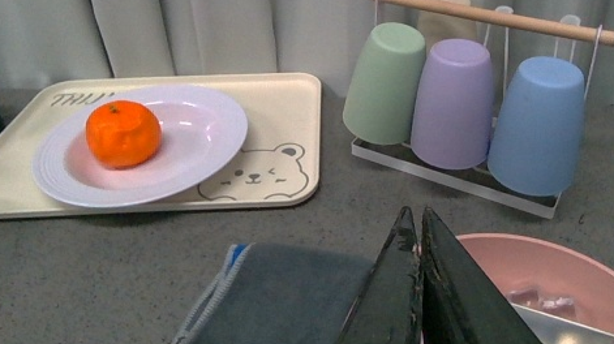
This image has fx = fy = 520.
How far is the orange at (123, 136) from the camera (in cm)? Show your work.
Real span ≈ 7.2 cm
Endpoints: (123, 100), (123, 167)
Apparent span = 167 - 100 = 67 px
Depth = focal length × real span / apparent span = 520 × 7.2 / 67 = 55.9 cm
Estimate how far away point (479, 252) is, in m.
0.349
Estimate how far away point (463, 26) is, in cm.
54.6
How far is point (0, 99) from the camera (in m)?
0.714
